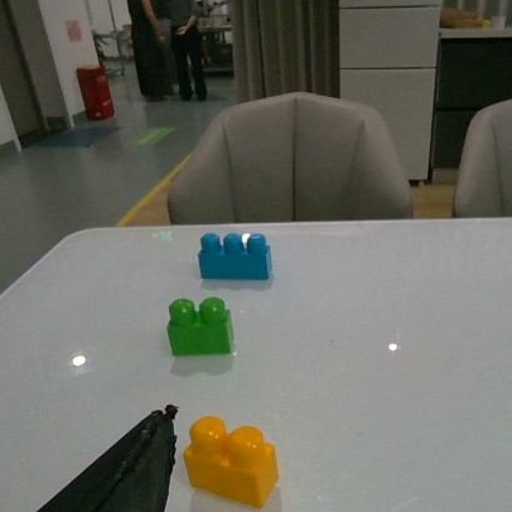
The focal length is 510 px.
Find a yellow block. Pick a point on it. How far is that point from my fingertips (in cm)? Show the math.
Where the fingertips would meet: pixel (364, 402), depth ≈ 10.2 cm
Yellow block: pixel (230, 460), depth ≈ 36.9 cm
Ahead = object depth - fingertip depth = 36.9 - 10.2 = 26.7 cm
Right of the fingertips ≈ -7.5 cm
Down from the fingertips ≈ 9.9 cm
Total distance = sqrt(ahead^2 + right^2 + down^2) = sqrt(26.7^2 + (-7.5)^2 + 9.9^2) = 29.4 cm
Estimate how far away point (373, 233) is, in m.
0.84
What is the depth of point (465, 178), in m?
0.97
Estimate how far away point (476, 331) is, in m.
0.58
